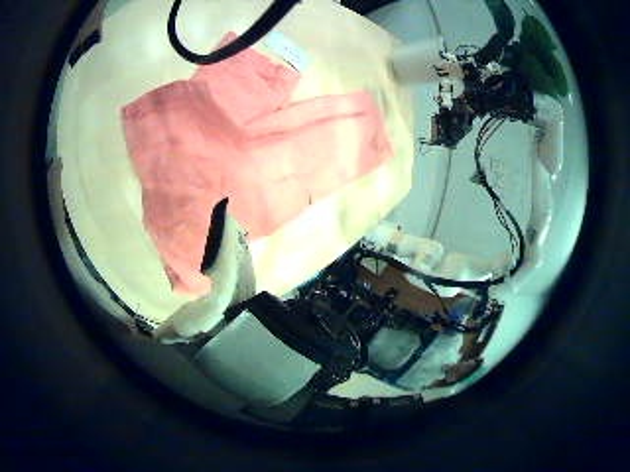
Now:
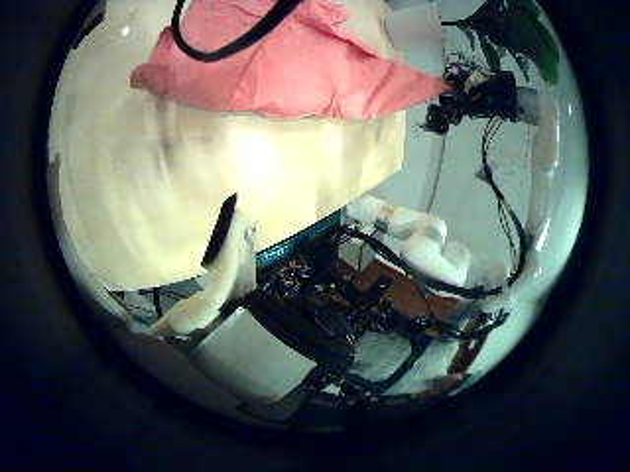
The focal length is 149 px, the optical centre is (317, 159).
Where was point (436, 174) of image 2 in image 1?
[443, 187]
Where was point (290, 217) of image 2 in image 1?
[323, 258]
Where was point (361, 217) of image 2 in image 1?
[374, 245]
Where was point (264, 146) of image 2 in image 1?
[306, 223]
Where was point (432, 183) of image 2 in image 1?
[439, 196]
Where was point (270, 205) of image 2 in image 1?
[311, 255]
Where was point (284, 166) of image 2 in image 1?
[319, 230]
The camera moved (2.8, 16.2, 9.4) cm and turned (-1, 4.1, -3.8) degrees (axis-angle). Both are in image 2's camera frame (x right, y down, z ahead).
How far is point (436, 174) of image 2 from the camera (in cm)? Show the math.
Match in image 1: (443, 187)
Lens distortion: too large to triangulate
Depth by eye ≈ 92.0 cm
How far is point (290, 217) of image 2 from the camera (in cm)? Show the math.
Match in image 1: (323, 258)
Lens distortion: too large to triangulate
Depth by eye ≈ 30.0 cm
